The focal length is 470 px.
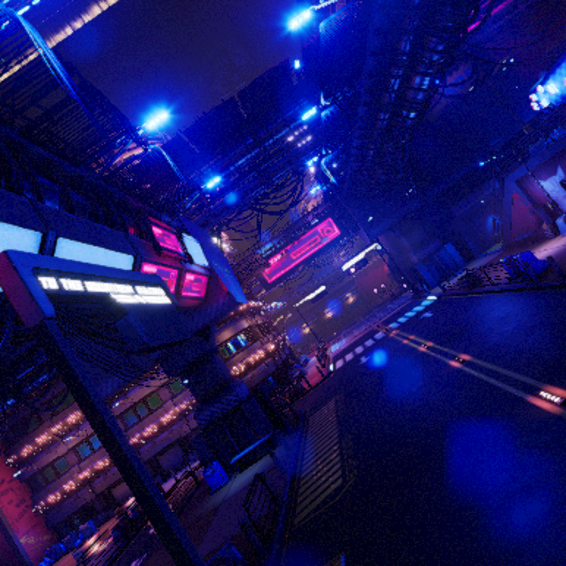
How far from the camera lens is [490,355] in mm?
16320

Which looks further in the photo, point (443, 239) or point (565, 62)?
point (443, 239)

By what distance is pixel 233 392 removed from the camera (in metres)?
26.1

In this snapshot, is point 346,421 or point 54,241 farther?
point 346,421

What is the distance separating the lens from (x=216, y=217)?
34801mm

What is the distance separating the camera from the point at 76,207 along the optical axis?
13426mm

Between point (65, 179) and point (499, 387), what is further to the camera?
point (65, 179)

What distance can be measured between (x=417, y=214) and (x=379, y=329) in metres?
11.7

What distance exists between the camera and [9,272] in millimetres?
5613

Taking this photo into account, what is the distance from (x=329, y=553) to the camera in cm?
1101

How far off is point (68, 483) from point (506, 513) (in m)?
42.3

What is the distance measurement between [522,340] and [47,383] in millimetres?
27881

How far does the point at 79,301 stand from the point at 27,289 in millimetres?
1451

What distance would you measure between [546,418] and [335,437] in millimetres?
10779

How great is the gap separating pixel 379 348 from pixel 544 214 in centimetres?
1389

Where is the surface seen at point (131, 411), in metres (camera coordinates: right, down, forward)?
(-13.43, 11.33, 42.56)

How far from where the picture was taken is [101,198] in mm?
17299

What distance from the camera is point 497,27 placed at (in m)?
33.9

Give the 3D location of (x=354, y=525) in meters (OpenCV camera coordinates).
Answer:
(1.73, 5.81, 11.46)

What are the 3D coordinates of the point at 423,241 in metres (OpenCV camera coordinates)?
(13.72, -4.14, 45.28)

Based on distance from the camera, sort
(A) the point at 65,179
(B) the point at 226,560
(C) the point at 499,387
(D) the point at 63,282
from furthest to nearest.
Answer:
(A) the point at 65,179, (C) the point at 499,387, (B) the point at 226,560, (D) the point at 63,282

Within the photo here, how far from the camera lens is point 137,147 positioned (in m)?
38.2

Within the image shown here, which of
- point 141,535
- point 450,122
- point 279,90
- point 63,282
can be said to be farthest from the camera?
point 450,122
